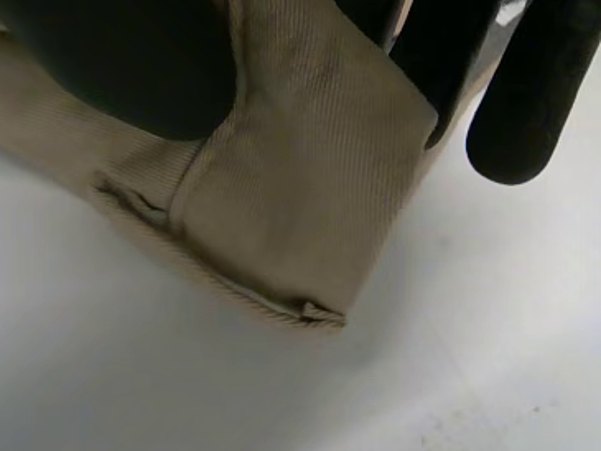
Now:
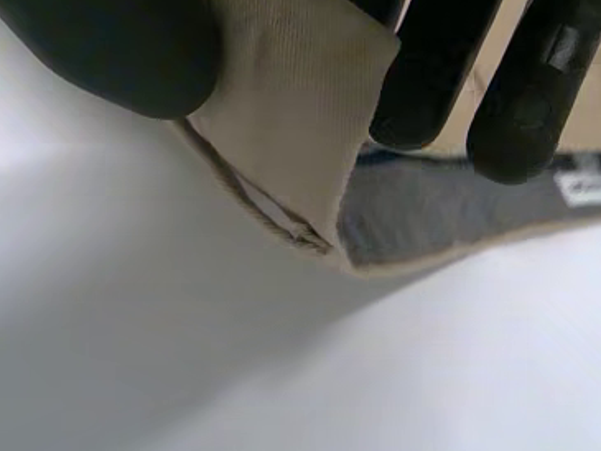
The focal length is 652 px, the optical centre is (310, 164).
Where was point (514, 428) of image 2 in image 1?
out of view
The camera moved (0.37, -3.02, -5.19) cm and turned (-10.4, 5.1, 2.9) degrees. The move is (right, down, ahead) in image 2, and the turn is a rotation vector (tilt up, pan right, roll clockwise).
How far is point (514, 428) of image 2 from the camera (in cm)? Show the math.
Match in image 1: out of view, so can't triangulate
Depth by eye ~ 22.1 cm
